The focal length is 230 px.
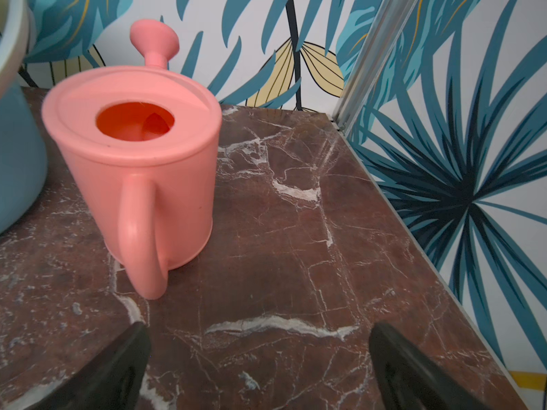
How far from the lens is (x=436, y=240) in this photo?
344mm

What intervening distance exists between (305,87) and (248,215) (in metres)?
0.305

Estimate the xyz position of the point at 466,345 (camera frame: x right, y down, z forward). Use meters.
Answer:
(0.179, 0.122, 0.228)

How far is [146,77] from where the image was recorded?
0.474 feet

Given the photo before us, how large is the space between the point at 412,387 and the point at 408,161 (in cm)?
36.6

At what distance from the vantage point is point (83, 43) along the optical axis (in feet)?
0.992

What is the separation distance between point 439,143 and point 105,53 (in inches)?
19.32

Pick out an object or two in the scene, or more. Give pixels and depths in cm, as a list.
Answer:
- handle [140, 241]: 10.5 cm

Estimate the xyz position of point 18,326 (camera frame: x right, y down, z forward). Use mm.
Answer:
(-173, 77, 145)

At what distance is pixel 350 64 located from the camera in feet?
1.434

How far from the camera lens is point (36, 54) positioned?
0.966ft

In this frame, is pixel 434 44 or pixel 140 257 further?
pixel 434 44

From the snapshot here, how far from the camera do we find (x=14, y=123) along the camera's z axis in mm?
157

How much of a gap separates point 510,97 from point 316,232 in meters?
0.246

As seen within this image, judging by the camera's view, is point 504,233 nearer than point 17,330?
No

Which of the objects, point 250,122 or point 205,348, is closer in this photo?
point 205,348

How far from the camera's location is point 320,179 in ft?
1.070

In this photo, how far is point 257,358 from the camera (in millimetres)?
174
